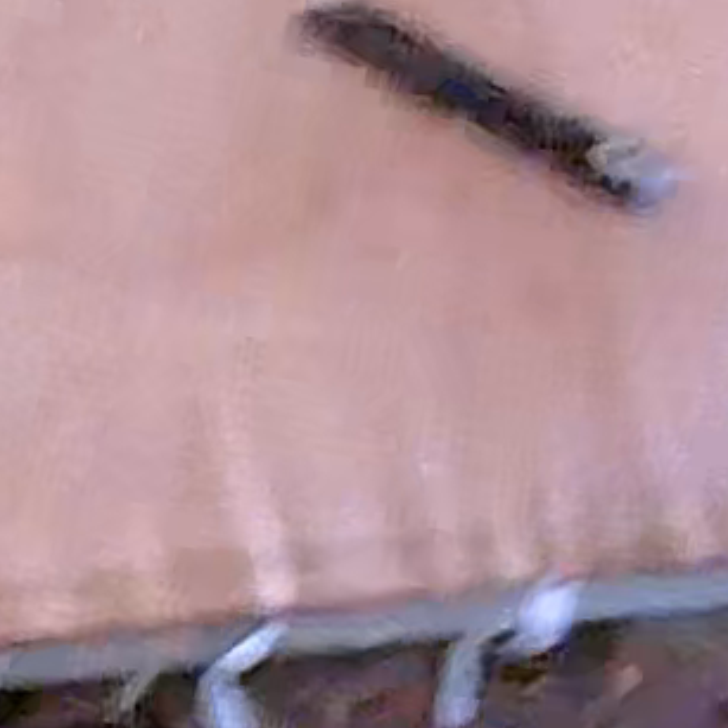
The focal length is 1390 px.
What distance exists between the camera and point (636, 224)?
0.548m

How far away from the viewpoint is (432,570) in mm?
497

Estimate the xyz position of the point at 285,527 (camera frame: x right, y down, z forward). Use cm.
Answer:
(-2.9, 6.0, 50.4)

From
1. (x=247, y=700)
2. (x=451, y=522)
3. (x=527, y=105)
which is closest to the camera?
(x=451, y=522)

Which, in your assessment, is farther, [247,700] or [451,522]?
[247,700]

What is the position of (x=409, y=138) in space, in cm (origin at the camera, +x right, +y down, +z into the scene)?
(1.7, -8.7, 55.0)

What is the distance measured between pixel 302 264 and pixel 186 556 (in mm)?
120

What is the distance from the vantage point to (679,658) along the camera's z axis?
62.6 centimetres

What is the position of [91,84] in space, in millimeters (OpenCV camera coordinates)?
(-109, -111, 560)

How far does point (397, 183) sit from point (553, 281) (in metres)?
0.071

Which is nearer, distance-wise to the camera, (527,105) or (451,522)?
(451,522)

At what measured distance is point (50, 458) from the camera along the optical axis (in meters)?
0.510

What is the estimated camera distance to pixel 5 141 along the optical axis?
21.65 inches

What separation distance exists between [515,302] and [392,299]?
4.7cm

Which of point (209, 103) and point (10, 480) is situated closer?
point (10, 480)

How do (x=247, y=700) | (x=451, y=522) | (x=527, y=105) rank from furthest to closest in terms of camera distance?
(x=247, y=700) → (x=527, y=105) → (x=451, y=522)

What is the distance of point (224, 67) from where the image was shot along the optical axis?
56.1cm

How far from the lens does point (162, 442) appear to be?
51.5 centimetres

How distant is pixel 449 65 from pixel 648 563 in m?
0.209

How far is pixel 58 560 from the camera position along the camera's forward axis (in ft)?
1.642

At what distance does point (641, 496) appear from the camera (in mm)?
515

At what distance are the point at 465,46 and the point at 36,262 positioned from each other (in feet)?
0.620

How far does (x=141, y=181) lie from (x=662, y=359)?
212 mm
